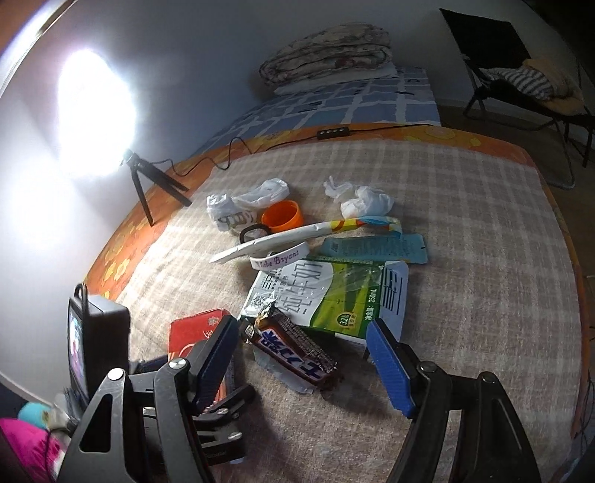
### What is the depth value of the flattened milk carton at pixel (335, 294)?
173 mm

### How far back from the lens is the surface at (369, 373)?
153 mm

### Please compare the surface at (266, 248) and the surface at (299, 328) and say which is nearer to the camera.
the surface at (299, 328)

